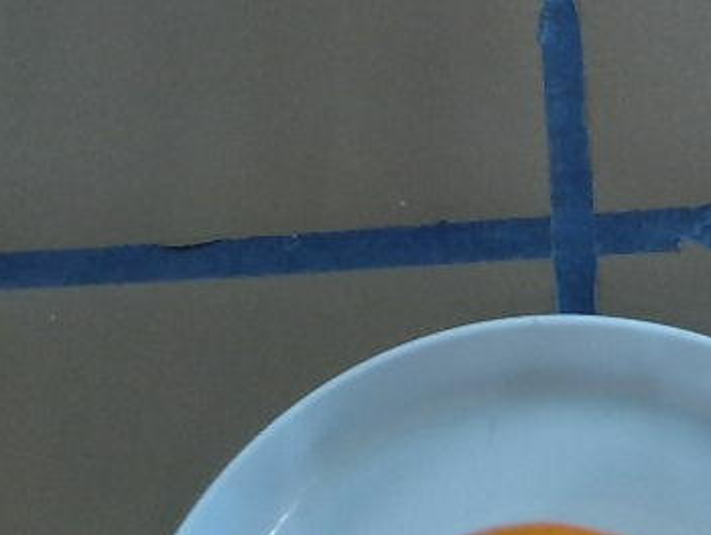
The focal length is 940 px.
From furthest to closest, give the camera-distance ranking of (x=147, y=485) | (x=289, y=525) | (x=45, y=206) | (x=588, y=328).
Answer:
(x=45, y=206), (x=147, y=485), (x=289, y=525), (x=588, y=328)

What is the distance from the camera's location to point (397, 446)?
0.203 meters

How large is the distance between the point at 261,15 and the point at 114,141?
5.0 cm

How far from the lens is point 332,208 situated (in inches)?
9.00

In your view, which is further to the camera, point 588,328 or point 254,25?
point 254,25

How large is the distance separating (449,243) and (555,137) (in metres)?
0.035

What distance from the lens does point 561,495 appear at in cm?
19.5

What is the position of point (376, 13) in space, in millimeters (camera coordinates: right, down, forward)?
(5, -65, 235)

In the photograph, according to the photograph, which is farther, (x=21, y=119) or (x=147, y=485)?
(x=21, y=119)

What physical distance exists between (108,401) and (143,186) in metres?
0.054

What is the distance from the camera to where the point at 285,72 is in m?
0.240

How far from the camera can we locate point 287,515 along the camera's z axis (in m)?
0.207

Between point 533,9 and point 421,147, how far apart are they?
0.044 meters

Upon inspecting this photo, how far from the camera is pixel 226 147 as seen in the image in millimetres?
241

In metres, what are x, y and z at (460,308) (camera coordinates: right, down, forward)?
(0.024, 0.009, 0.214)

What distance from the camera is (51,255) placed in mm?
250

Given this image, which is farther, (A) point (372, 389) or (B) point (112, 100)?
(B) point (112, 100)

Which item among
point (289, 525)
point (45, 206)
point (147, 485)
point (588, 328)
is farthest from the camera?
point (45, 206)

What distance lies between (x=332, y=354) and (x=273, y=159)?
0.051 metres

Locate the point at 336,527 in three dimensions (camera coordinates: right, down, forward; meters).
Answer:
(-0.004, 0.055, 0.206)

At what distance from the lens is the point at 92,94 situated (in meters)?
0.256

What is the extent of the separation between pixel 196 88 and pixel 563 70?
95mm

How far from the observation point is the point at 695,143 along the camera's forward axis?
204 millimetres
